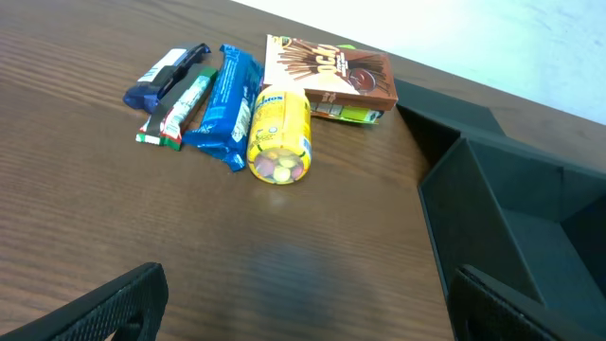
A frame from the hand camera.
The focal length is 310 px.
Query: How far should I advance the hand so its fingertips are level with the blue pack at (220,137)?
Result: 17.8cm.
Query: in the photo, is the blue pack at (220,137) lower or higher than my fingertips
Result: Higher.
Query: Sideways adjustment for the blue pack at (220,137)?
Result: Left 7.3cm.
